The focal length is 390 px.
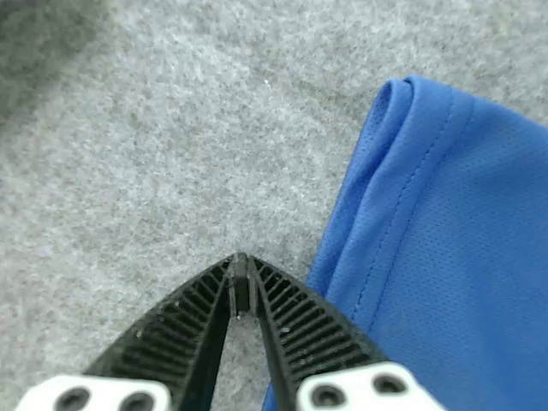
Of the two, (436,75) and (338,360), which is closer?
(338,360)

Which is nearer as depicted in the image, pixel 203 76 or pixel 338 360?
pixel 338 360

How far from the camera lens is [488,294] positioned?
12.6cm

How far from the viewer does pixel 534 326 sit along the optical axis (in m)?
0.127

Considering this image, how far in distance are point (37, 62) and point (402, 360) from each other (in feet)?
0.489

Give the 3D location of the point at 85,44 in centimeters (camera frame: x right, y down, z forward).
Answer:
(-5.5, -4.9, 12.0)

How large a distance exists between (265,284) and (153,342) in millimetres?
33

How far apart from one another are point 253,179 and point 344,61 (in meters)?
0.046

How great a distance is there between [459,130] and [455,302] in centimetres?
5.5

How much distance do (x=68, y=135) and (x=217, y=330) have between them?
0.250ft

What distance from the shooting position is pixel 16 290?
12.7 cm

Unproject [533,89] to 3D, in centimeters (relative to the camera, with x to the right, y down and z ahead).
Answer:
(8.3, -3.5, 12.1)

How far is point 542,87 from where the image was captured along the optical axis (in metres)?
0.121

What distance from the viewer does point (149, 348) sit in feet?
0.279

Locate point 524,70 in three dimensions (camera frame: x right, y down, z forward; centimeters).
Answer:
(8.0, -4.1, 12.0)

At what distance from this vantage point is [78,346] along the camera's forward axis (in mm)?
129

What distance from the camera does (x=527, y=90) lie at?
0.396ft

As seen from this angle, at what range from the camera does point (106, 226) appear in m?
0.125

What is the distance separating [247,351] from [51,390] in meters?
0.068

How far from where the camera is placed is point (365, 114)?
0.400 ft
